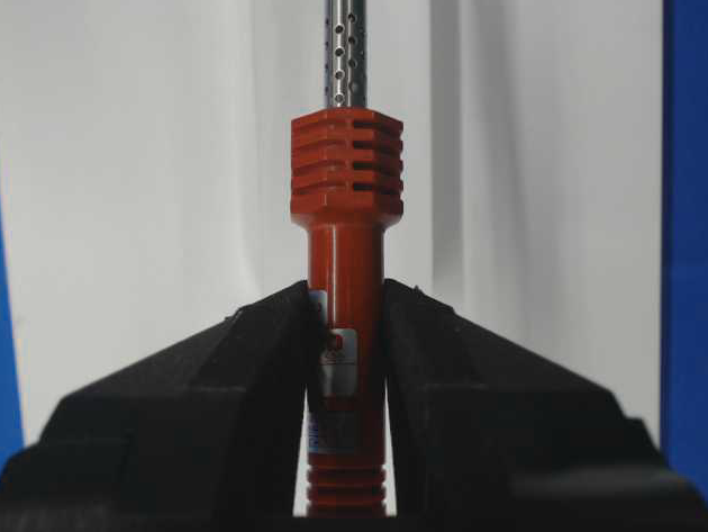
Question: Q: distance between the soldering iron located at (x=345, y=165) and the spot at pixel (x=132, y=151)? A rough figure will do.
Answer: ~116 mm

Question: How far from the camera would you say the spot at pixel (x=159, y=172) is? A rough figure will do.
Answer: ~241 mm

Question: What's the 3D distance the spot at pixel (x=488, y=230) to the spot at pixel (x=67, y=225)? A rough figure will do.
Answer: ~140 mm

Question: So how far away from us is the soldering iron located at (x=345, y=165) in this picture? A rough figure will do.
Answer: ~149 mm

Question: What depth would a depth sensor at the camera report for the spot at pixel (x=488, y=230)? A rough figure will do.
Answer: ~249 mm

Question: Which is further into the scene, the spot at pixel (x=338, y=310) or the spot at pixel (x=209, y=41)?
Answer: the spot at pixel (x=209, y=41)

